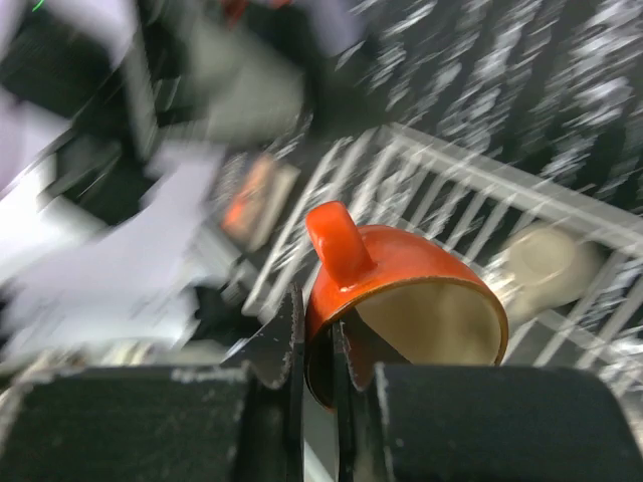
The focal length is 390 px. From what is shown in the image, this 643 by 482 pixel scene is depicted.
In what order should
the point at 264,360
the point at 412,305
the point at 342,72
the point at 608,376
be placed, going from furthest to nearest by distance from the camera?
the point at 608,376 → the point at 342,72 → the point at 412,305 → the point at 264,360

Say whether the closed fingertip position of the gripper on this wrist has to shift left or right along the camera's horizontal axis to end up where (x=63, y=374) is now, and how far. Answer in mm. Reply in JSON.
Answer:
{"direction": "left", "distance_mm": 21}

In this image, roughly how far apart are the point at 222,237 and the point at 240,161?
0.152 meters

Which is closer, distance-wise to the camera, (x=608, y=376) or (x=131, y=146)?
(x=131, y=146)

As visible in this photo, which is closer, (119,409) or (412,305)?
(119,409)

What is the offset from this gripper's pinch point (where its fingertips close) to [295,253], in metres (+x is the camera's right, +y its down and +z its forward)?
(-0.045, -0.006, 0.479)

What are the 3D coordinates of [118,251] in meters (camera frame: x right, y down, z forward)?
(-0.405, 0.012, 0.763)

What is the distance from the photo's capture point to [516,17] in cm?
45.7

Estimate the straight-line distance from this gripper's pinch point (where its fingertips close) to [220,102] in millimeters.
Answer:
103

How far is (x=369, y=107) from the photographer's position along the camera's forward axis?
23.3 cm

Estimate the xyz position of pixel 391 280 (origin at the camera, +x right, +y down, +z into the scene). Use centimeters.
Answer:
(1.7, 0.9, 10.4)

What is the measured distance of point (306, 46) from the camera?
0.812ft

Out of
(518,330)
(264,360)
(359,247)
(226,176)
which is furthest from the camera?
(226,176)

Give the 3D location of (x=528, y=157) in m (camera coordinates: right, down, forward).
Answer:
(0.218, -0.094, 0.418)

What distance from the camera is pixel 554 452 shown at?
2.9 centimetres

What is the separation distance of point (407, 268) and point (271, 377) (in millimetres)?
52

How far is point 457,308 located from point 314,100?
173 millimetres

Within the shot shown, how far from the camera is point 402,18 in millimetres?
574

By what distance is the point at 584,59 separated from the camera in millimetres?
400

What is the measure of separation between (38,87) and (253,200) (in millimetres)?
467

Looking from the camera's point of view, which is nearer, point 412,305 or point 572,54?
point 412,305

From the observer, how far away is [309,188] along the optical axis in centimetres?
63.5

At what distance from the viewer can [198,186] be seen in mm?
803

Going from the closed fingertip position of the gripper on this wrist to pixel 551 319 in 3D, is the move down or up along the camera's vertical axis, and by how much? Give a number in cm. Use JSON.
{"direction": "down", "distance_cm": 5.2}

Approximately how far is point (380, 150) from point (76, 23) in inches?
15.52

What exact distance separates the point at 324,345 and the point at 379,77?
0.551 m

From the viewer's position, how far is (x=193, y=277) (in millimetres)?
812
